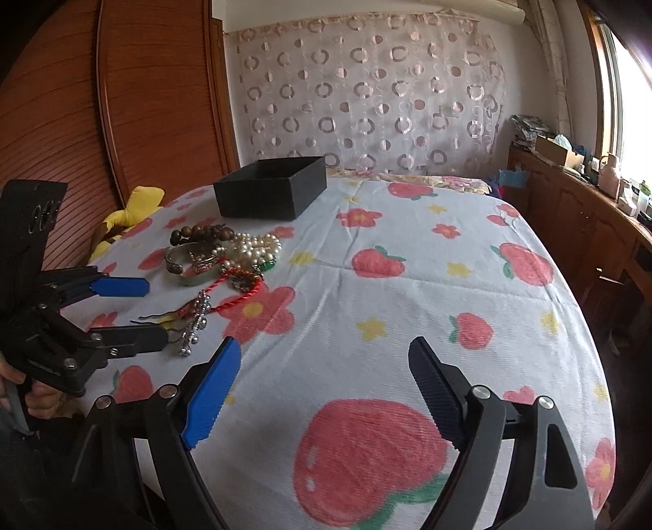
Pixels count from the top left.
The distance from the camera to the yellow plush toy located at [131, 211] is fifty-nine centimetres.
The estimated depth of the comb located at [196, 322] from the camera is seventeen centimetres.
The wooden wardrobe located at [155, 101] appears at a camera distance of seventy centimetres.
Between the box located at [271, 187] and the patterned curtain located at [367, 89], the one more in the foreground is the box.
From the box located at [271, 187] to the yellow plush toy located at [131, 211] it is sixty-three centimetres.
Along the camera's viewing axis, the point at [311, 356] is sixteen centimetres out.
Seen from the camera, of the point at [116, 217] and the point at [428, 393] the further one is the point at [116, 217].
